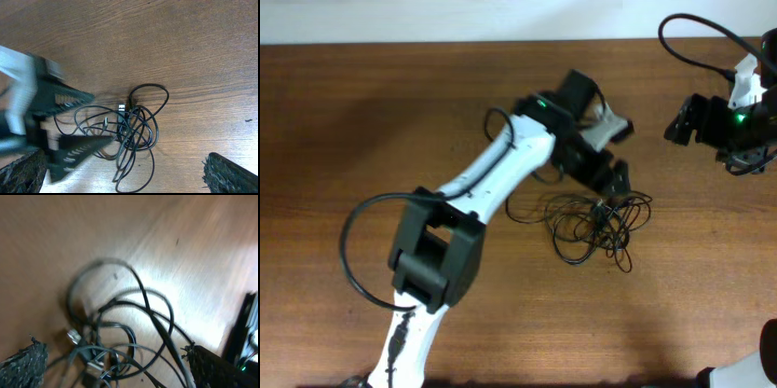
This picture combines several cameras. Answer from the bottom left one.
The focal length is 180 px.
Query: Who's farther from the camera here, the small metal plug at 74,335 or point 135,217? Reply in plain English.
Result: Point 135,217 is farther.
Query: Who's farther from the camera here, point 245,319 or point 32,286? Reply in plain English.
Result: Point 245,319 is farther.
Query: Who's farther from the camera here, point 220,328 or point 177,371? Reply in plain English.
Result: Point 220,328 is farther.
Query: Estimate the camera's range to point 226,292. Reply in plain English.
Result: Depth: 37.8 centimetres.
Query: Tell me the distance from the viewpoint to point 232,210. Reply in plain English.
Result: 38.5 centimetres from the camera.
Query: How long would a straight line from point 220,328 to the small metal plug at 74,335 be? Reply in plain English.
Result: Around 30.9 centimetres, point to point.
Query: Measure point 135,217 to point 32,286, straight line. Reply in plain English.
Result: 15.1 centimetres or so.
Query: Please estimate how far point 177,371 lies from point 232,210. Reply in plain English.
Result: My estimate is 35.5 centimetres.
